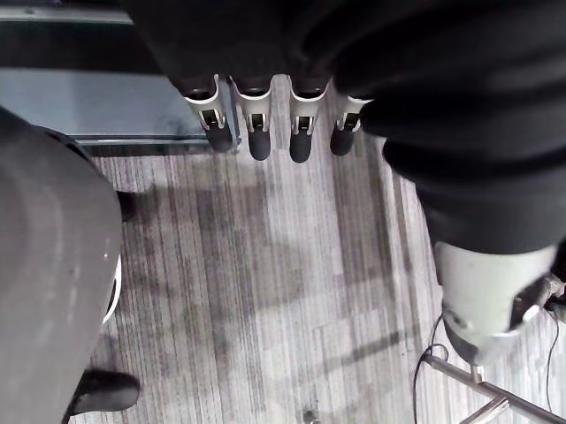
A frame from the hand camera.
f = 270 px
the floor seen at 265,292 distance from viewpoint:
63.3 centimetres
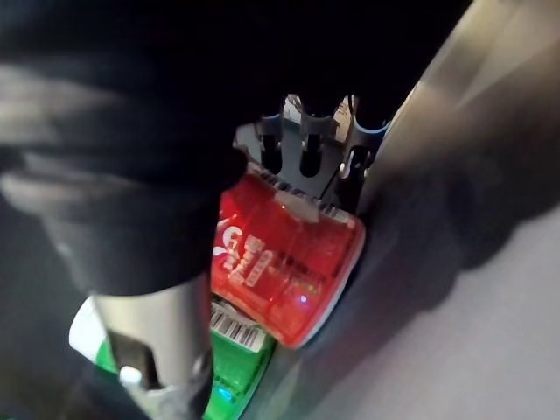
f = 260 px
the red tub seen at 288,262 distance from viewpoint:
12.0 centimetres
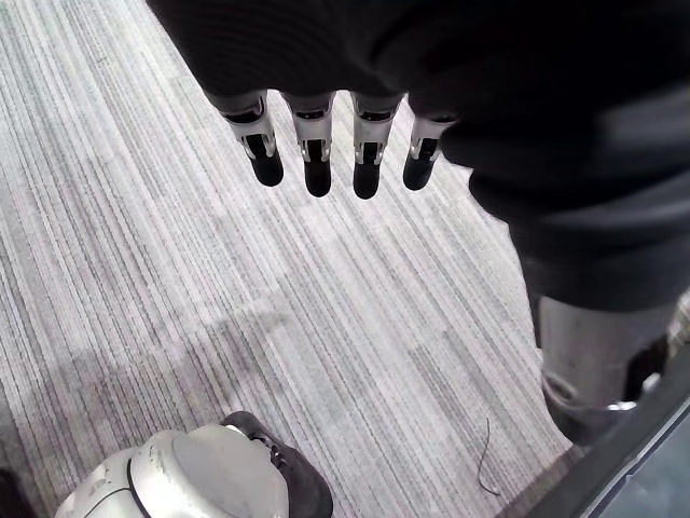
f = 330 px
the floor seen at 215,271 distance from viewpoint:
54.0 centimetres
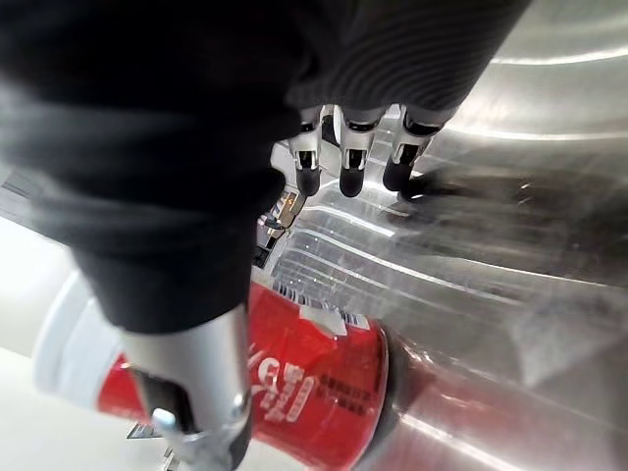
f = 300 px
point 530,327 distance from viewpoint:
10.8 centimetres
